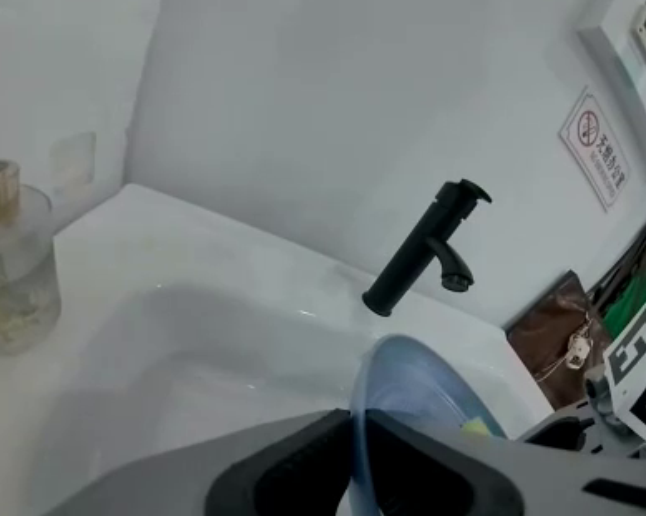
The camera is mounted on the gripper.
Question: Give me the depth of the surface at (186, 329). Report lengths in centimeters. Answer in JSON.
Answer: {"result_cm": 23.0}

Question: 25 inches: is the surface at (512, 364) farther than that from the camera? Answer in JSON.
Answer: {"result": false}

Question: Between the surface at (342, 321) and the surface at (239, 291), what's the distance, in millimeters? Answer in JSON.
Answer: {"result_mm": 114}

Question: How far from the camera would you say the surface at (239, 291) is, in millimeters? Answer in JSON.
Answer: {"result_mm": 239}

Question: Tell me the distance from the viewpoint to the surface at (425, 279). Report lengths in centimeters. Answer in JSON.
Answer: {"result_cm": 40.6}

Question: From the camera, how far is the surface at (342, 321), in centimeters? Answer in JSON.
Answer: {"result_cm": 27.0}

